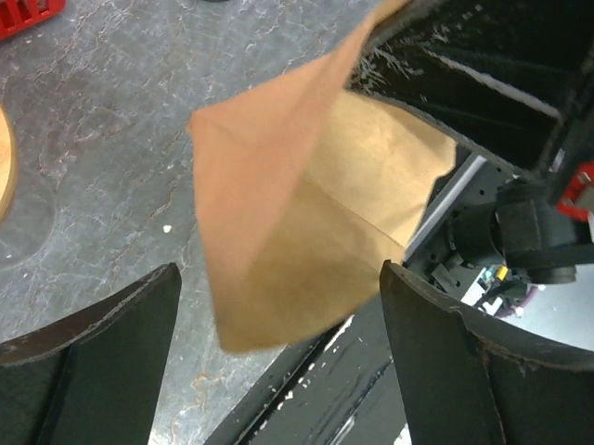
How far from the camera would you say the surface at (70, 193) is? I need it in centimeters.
32.1 cm.

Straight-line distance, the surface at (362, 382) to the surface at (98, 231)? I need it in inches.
10.8 in.

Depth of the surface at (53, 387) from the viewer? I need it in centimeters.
6.5 cm.

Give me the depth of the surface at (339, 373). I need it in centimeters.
37.5 cm.

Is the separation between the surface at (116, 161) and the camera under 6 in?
No.

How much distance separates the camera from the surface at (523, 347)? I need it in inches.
2.9 in.

